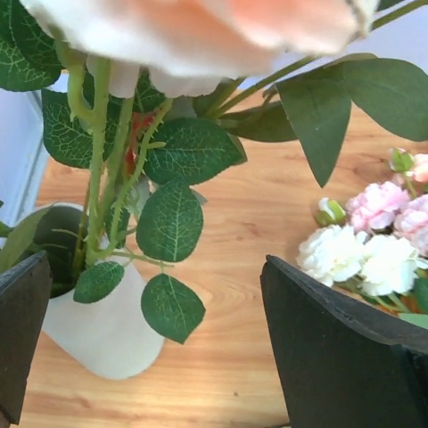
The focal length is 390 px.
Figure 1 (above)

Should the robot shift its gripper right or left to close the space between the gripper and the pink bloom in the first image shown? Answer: Right
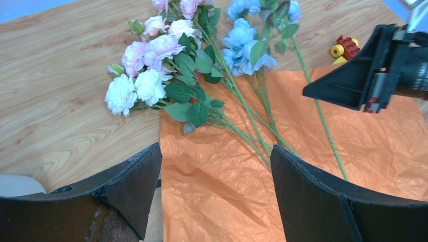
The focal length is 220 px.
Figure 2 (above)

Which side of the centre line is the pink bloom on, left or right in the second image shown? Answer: Left
